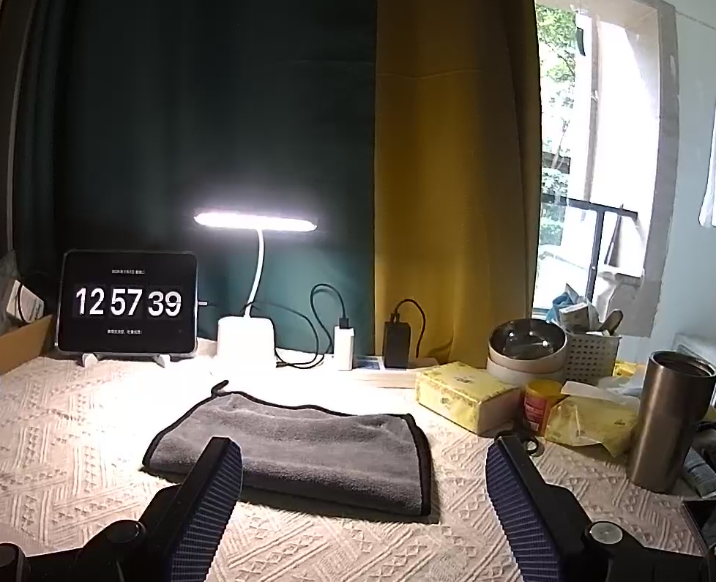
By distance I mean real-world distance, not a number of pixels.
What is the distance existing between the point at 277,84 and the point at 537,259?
1.654ft

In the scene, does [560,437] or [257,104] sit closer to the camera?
[560,437]

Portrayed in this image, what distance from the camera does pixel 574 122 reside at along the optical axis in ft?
7.373

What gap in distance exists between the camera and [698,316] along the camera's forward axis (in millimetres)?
2054

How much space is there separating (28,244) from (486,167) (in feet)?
2.681

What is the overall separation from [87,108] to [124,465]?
630mm

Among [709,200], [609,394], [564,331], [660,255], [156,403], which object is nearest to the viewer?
[609,394]

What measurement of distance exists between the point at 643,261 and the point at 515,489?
2517 millimetres

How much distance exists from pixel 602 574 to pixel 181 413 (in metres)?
0.560

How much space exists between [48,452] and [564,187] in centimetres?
259.7

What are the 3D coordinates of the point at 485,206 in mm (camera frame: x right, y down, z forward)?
(192, -131, 659)

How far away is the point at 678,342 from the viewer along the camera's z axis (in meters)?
2.097

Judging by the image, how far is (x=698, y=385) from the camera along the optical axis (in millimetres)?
367

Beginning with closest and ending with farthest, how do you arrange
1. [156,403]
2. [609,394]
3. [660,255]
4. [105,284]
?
[609,394], [156,403], [105,284], [660,255]

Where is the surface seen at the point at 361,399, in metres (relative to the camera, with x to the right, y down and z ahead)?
(0.005, 0.156, 0.637)

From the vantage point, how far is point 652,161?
197.0 cm

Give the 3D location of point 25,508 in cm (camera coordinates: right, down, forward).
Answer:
(-31.6, 19.7, 30.1)

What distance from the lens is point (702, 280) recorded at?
2.007 m

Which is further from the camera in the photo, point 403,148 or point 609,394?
point 403,148

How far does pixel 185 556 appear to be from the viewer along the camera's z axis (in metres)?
0.071

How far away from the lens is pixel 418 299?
73.8 centimetres

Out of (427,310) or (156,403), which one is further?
(427,310)

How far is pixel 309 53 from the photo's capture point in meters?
0.640
